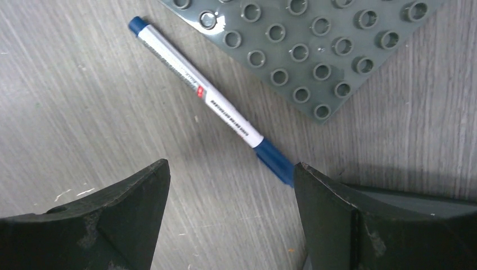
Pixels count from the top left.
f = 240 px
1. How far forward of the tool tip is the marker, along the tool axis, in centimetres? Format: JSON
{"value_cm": 4.2}
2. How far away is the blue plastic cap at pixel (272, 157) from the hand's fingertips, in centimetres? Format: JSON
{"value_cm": 3.0}
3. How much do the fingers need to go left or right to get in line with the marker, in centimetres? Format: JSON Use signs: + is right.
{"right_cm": -4.0}
